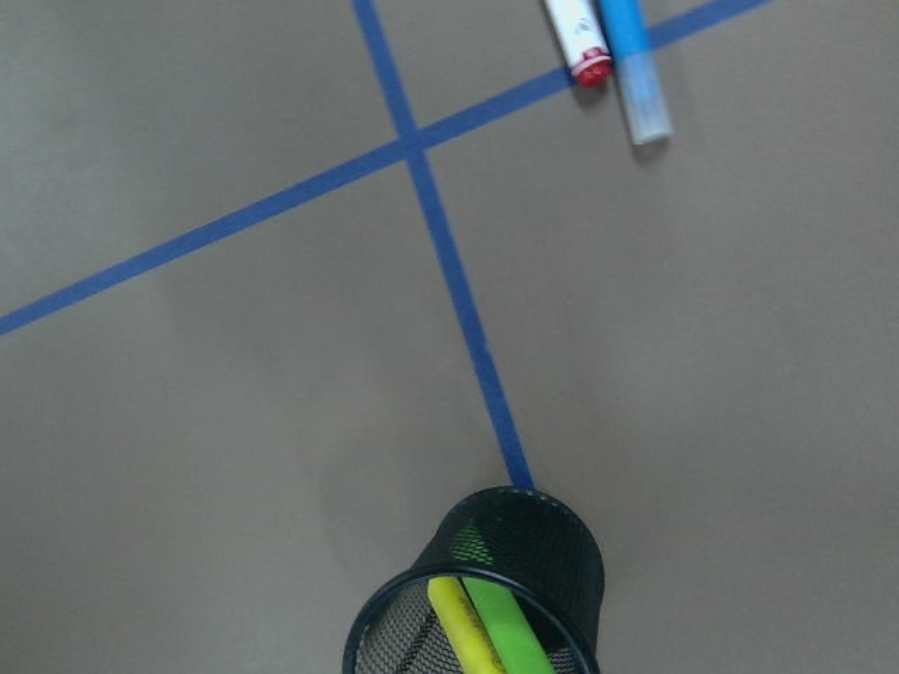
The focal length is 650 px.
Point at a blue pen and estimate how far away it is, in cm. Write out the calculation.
Location: (648, 101)
Opposite edges: (616, 73), (653, 64)
Apparent size = sqrt((653 - 616)^2 + (73 - 64)^2) = 38 px
Real size ≈ 1.5 cm
Distance from the camera = focal length * real size / apparent size = 650 * 1.5 / 38 = 25.7 cm
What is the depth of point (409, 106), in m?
0.303
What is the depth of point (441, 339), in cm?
30.7
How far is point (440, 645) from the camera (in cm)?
27.9
